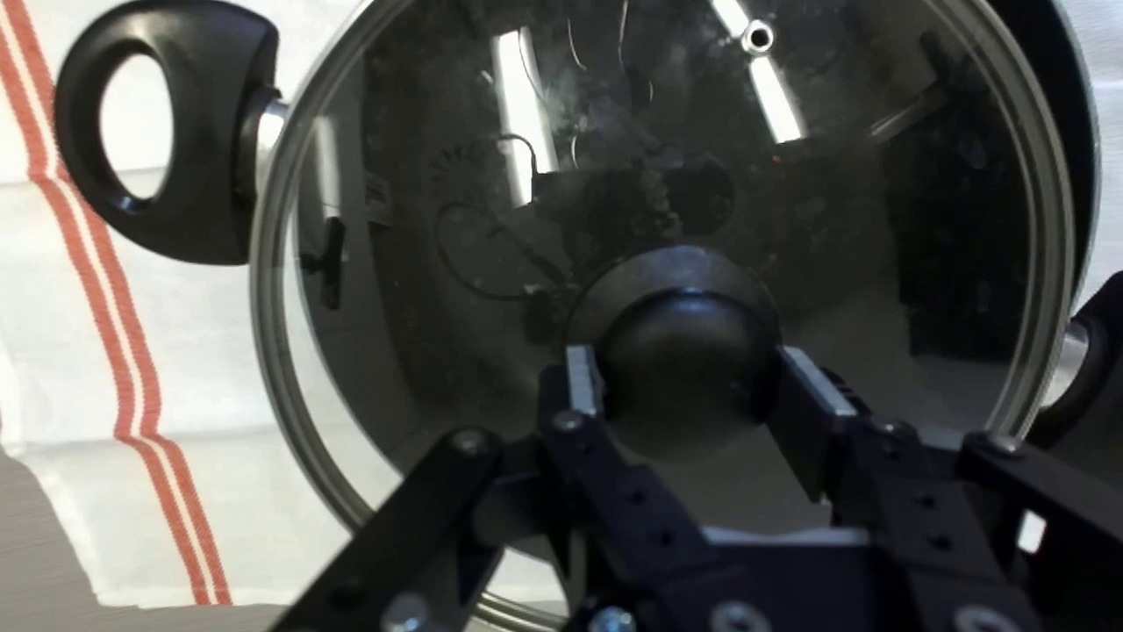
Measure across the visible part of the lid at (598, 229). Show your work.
Physical span ~ 25.6 cm
Edge pixels: (254, 277), (1061, 166)
Apparent span = sqrt((1061 - 254)**2 + (277 - 166)**2) = 815 px
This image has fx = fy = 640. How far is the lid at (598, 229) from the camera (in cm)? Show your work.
Distance from the camera = focal length * physical span / apparent span = 640 * 25.6 / 815 = 20.1 cm
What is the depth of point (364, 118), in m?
0.20
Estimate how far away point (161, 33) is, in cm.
20.5
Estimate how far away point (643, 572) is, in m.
0.08
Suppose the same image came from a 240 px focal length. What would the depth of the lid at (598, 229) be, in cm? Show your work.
Distance from the camera = focal length * physical span / apparent span = 240 * 25.6 / 815 = 7.5 cm
